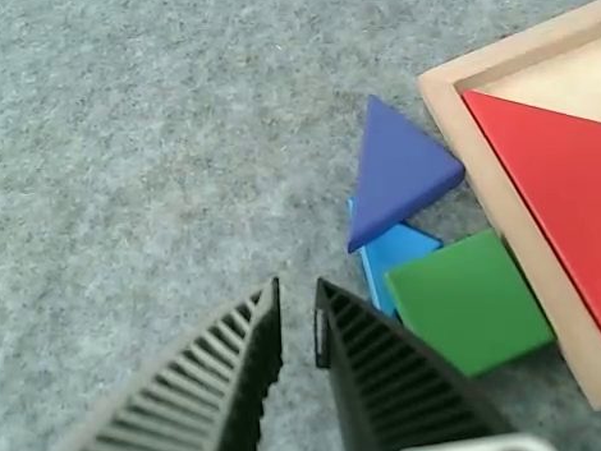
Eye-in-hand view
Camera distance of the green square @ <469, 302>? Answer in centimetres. Roughly 16.0 cm.
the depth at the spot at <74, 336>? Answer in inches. That's 8.1 in.
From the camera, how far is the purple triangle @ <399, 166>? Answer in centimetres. I'd estimate 18.9 cm.
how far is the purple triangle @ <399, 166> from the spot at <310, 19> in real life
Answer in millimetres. Estimated: 94 mm.
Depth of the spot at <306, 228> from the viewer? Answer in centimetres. Maybe 20.0 cm.
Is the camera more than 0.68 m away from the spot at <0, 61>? No
